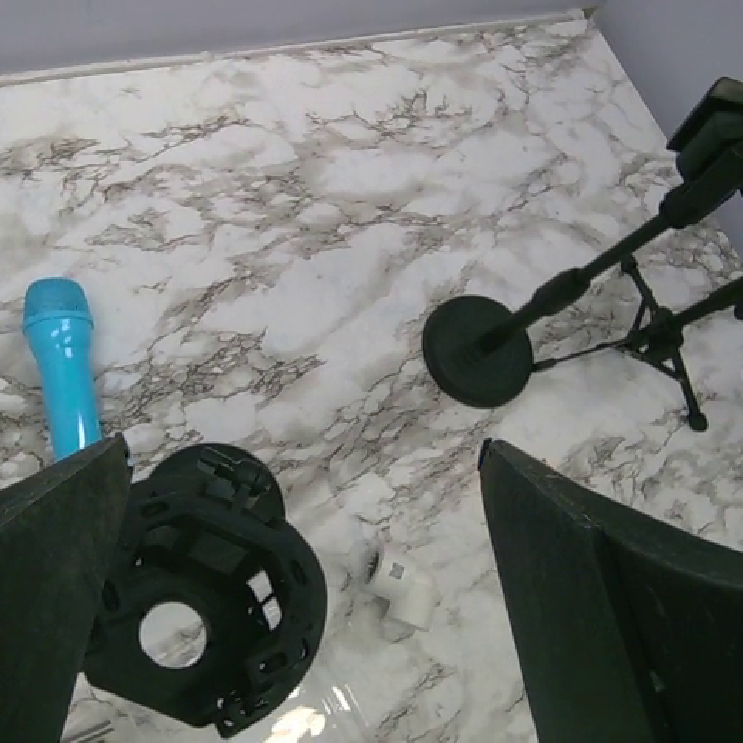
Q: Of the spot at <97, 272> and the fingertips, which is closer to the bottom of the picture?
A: the fingertips
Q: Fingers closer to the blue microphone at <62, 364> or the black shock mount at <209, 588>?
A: black shock mount
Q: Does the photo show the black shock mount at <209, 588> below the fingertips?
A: yes
